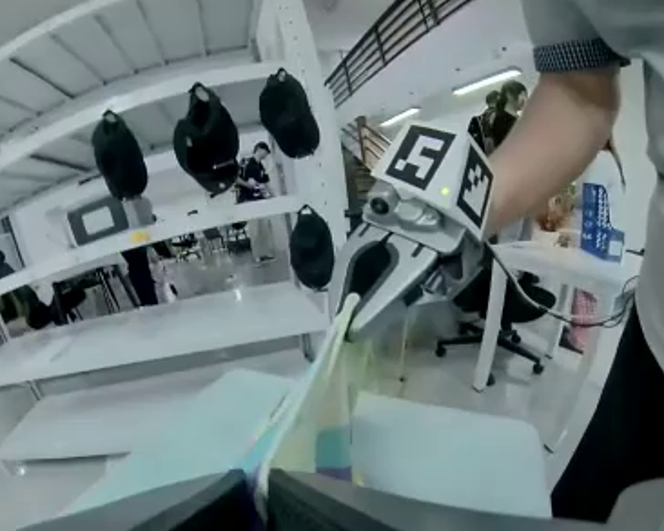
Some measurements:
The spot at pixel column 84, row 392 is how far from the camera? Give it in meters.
1.14m.
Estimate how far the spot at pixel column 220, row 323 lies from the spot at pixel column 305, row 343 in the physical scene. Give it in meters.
0.72m.
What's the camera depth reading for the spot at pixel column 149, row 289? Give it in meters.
2.15m.
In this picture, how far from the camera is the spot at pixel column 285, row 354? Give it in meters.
1.57m.
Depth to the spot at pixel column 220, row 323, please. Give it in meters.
0.97m.
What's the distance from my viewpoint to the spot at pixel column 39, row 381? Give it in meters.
1.06m.
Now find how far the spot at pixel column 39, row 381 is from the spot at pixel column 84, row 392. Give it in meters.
0.44m.
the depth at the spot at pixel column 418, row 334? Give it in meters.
1.93m.
